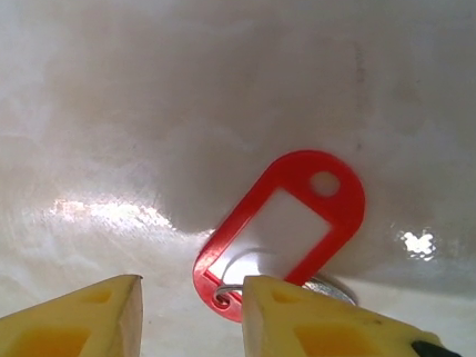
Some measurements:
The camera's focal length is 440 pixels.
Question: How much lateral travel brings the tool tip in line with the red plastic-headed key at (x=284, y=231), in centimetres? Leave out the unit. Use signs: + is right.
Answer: 2.1

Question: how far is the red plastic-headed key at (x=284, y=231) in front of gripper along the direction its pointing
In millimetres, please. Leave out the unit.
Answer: 10

